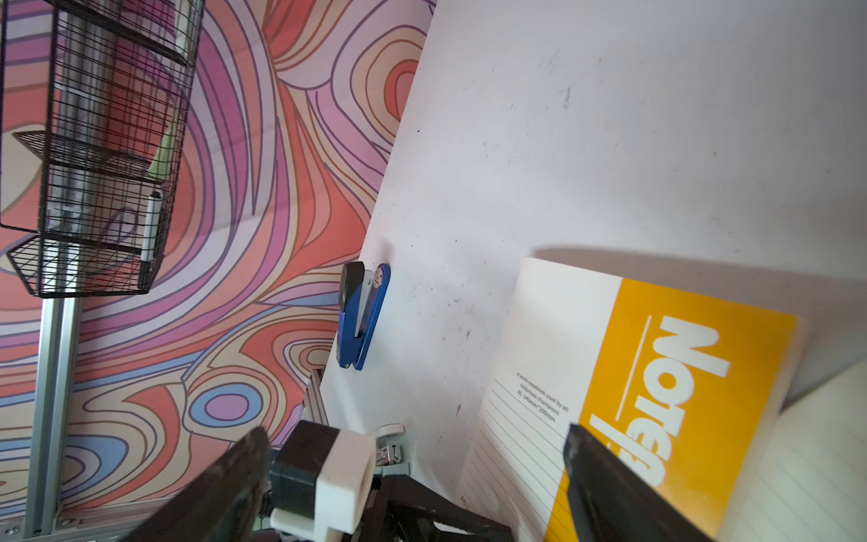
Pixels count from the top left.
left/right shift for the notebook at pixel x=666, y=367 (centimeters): 13 to the right
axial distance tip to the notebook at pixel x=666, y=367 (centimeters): 6
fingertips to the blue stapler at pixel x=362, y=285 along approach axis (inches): 12
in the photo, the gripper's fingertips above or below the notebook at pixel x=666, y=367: below
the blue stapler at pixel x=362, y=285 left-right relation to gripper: left
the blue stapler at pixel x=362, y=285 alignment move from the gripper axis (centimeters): 8 to the left; 12 down
